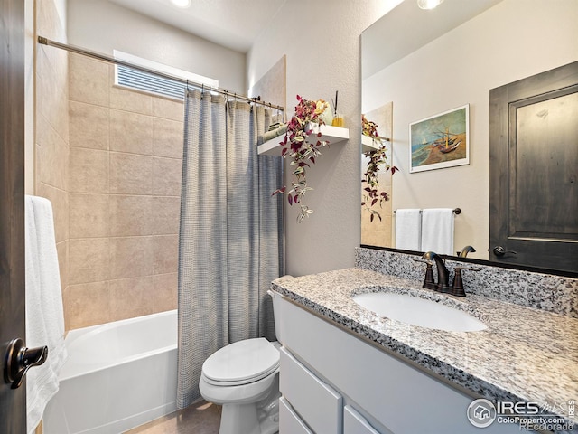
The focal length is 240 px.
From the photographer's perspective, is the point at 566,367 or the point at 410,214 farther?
the point at 410,214

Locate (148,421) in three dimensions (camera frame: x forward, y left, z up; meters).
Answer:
(1.49, 0.86, -1.25)

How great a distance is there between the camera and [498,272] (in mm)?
797

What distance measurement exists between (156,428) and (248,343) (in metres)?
0.71

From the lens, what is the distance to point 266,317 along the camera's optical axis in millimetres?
1819

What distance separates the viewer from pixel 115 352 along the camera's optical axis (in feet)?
5.96

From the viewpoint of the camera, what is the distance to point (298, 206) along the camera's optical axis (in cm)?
175

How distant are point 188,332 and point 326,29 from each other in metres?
2.03

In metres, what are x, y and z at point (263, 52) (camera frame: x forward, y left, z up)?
(2.16, 0.23, 1.45)

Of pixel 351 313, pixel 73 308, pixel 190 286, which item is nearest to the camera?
pixel 351 313

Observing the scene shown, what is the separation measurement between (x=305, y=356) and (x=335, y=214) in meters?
0.81

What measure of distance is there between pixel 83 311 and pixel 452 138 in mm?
2556

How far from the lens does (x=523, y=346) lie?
1.69 feet

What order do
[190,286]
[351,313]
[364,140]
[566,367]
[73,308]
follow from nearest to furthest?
[566,367]
[351,313]
[364,140]
[190,286]
[73,308]

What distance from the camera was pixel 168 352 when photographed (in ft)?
5.09

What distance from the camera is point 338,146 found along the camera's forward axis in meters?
1.41

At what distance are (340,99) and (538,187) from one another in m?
1.00

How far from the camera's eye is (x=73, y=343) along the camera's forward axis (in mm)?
1649

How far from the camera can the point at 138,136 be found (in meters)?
2.04

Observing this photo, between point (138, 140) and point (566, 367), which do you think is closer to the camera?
point (566, 367)

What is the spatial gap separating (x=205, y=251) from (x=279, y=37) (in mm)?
1730

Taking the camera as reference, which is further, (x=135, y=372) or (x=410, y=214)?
(x=135, y=372)

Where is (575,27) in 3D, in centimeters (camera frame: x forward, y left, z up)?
(67, -78, 52)
